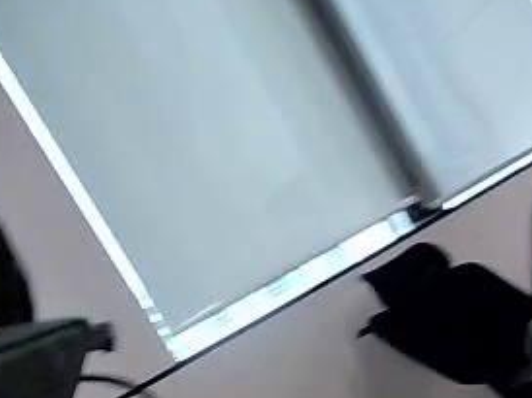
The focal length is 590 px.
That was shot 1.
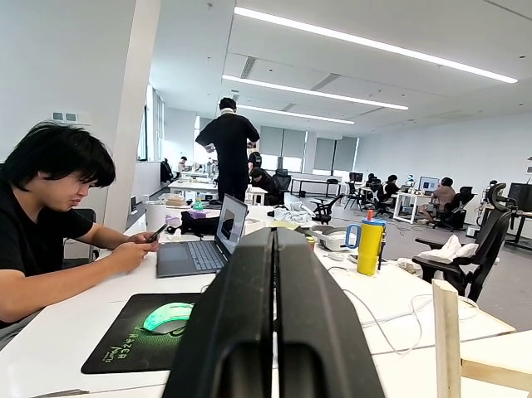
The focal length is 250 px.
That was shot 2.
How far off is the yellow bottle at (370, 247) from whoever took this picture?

3.1 ft

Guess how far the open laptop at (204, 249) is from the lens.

3.4 ft

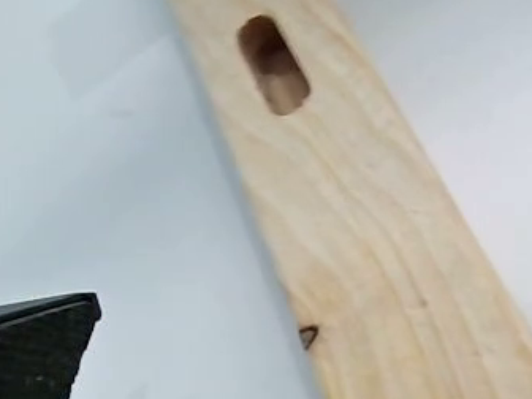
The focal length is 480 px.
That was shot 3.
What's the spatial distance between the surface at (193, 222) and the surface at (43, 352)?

0.2 ft

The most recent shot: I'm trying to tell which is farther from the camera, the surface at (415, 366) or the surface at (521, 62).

the surface at (521, 62)

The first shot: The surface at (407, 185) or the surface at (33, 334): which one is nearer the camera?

the surface at (33, 334)

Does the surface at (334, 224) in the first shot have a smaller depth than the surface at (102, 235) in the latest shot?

no

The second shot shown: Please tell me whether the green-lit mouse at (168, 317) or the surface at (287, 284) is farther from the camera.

the green-lit mouse at (168, 317)

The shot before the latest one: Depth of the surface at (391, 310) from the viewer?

2.4 ft

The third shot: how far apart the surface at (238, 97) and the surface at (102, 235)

0.2 ft

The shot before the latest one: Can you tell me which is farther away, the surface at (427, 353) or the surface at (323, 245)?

the surface at (323, 245)

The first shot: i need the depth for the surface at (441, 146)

7.7 ft

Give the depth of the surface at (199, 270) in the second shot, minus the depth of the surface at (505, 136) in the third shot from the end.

-5.2 ft

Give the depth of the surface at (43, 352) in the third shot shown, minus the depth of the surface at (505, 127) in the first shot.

-7.7 ft

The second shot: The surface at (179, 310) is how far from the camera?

1.9 ft

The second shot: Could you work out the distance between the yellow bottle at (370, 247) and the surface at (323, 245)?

1.1 ft

